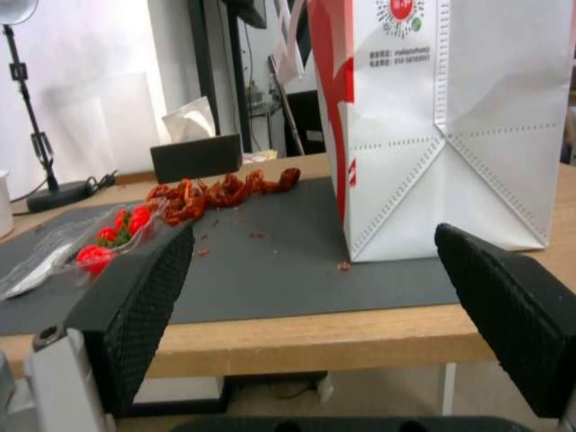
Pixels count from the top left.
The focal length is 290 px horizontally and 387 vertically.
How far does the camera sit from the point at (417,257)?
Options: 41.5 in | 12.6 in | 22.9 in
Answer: 12.6 in
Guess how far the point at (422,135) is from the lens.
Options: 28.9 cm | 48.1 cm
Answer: 28.9 cm
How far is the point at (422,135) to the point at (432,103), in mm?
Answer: 24 mm.
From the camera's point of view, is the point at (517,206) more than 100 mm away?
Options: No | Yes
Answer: Yes
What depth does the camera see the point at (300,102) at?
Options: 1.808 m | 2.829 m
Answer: 2.829 m
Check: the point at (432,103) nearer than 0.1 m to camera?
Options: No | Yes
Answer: No
